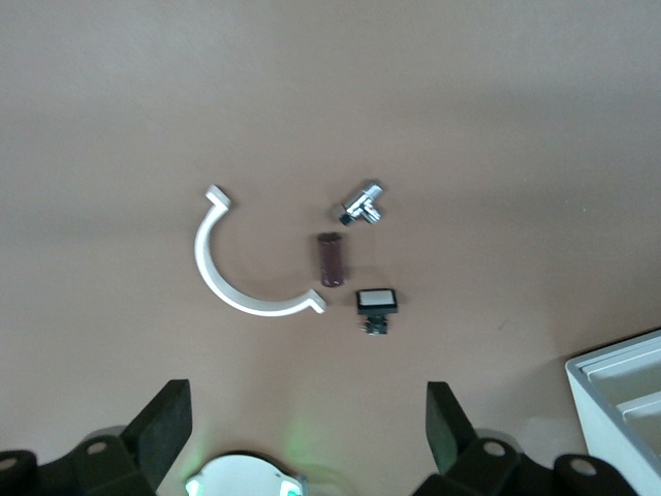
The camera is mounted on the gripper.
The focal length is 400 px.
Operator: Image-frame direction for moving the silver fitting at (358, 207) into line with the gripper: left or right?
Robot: Left.
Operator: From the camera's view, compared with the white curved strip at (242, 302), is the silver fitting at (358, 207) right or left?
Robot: Right.
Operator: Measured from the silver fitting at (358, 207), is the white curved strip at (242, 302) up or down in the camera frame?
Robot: Down.
